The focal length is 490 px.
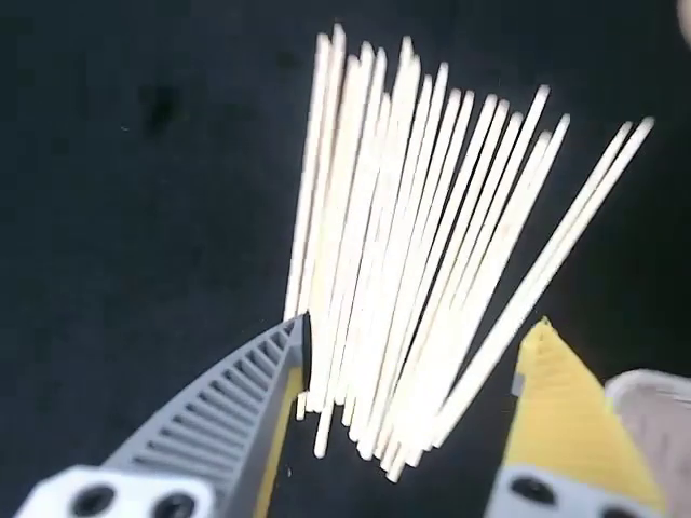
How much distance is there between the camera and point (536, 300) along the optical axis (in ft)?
0.890

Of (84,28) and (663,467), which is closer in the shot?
(663,467)

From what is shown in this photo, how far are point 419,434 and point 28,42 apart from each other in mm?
380

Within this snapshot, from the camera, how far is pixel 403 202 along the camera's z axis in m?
0.290

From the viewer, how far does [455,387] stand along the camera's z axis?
10.77 inches

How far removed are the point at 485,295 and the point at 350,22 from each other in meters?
0.187

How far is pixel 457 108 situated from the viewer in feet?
0.955

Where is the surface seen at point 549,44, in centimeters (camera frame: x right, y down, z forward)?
(12.0, -12.5, 28.7)

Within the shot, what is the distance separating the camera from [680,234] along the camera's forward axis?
0.264 metres

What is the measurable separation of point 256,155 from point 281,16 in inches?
3.60

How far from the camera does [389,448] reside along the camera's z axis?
0.276 metres

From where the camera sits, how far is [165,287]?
31.2 centimetres

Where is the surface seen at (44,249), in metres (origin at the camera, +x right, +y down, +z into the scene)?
(-0.201, -0.005, 0.327)

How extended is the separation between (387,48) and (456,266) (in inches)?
5.55

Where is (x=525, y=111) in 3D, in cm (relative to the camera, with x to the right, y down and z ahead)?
(10.4, -8.5, 28.4)

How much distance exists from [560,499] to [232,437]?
0.184 feet

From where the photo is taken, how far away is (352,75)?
30.3 centimetres

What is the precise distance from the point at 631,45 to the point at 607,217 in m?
0.101

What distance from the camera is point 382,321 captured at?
11.19 inches

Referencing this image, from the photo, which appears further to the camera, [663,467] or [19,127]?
[19,127]
